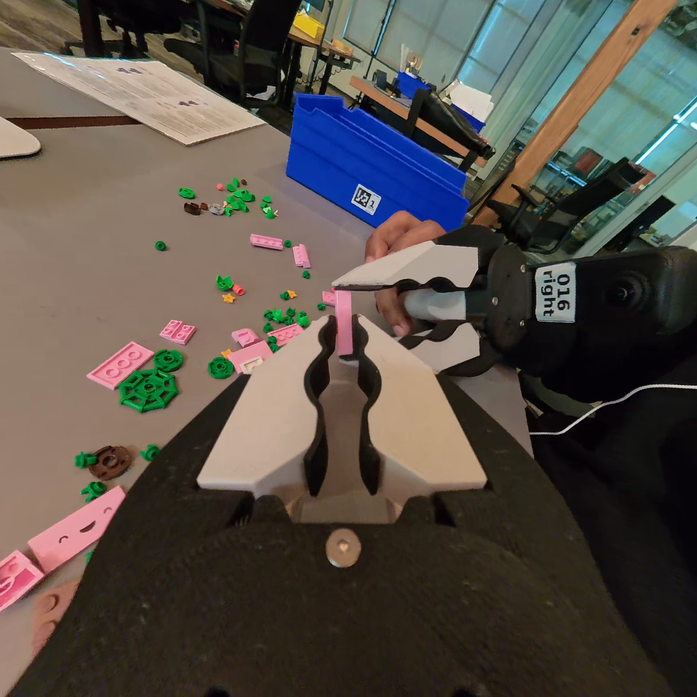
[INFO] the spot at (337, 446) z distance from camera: 8.1 inches
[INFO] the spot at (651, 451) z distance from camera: 9.1 inches
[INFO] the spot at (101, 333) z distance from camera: 7.3 inches
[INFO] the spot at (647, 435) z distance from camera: 9.4 inches
